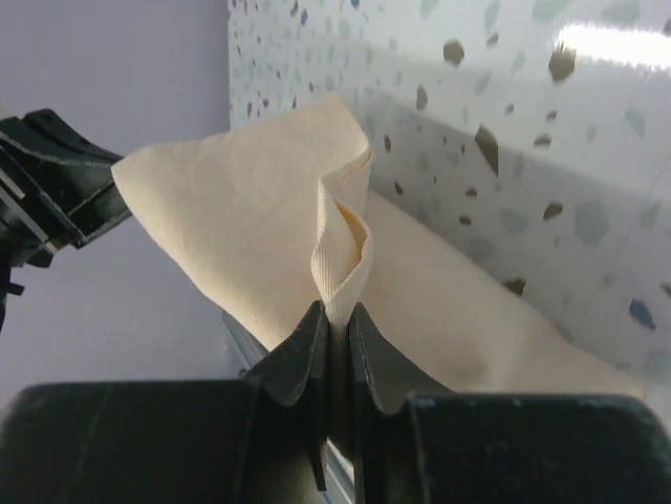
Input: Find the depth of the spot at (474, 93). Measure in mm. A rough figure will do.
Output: 257mm
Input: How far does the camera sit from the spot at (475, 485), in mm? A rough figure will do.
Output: 29mm
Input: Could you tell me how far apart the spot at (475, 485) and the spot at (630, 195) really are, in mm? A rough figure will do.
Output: 214mm
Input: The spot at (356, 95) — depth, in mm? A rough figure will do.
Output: 357mm
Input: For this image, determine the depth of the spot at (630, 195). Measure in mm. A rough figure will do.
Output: 195mm
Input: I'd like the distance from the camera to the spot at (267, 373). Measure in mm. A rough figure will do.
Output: 82mm
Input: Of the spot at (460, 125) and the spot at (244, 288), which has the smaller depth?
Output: the spot at (244, 288)
